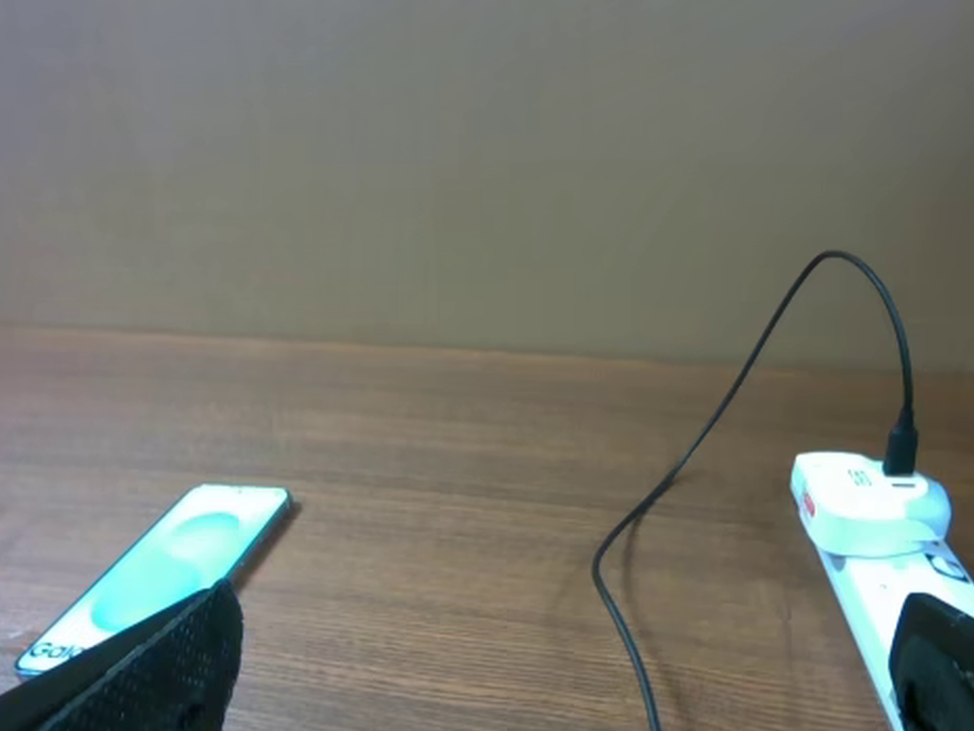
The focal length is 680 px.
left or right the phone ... Left.
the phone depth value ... 15.0 in.
